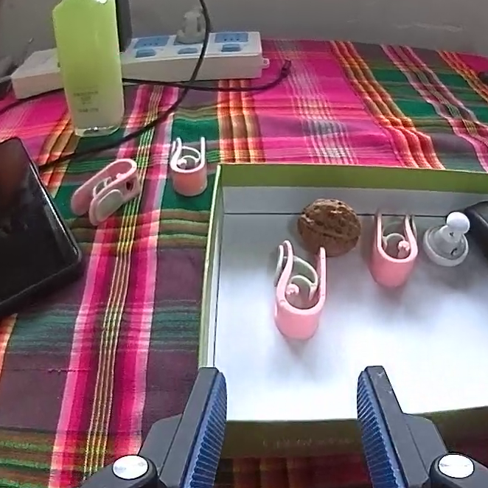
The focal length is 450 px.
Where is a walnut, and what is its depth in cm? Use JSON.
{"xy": [328, 225], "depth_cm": 22.2}
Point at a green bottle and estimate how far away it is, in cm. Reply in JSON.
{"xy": [88, 44], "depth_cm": 27.1}
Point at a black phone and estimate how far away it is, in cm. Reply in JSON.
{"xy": [7, 228], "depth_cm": 22.8}
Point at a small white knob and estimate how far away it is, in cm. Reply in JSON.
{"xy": [450, 239], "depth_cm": 22.7}
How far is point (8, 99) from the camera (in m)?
0.380
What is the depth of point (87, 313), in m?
0.206
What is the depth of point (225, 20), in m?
0.529
